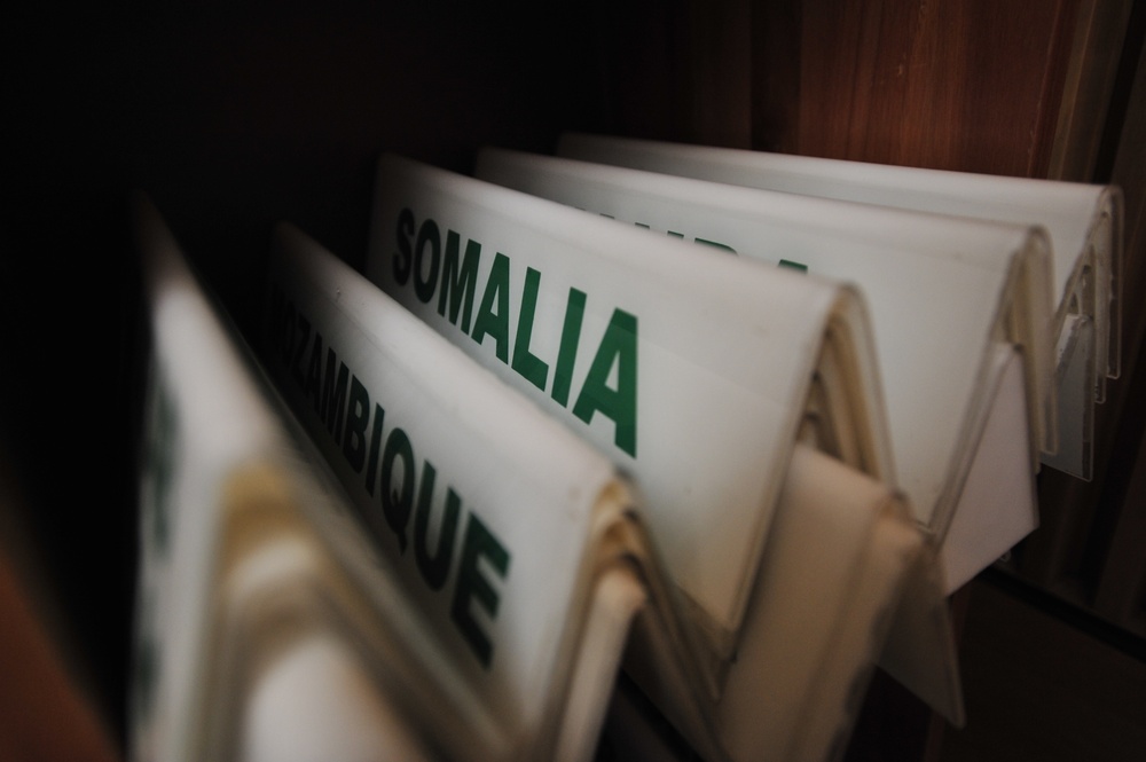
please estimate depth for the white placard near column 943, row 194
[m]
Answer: Roughly 0.330 m.
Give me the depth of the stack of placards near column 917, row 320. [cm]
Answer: I'd estimate 28.2 cm.
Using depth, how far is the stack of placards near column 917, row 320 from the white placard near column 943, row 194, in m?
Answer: About 0.077 m apart.
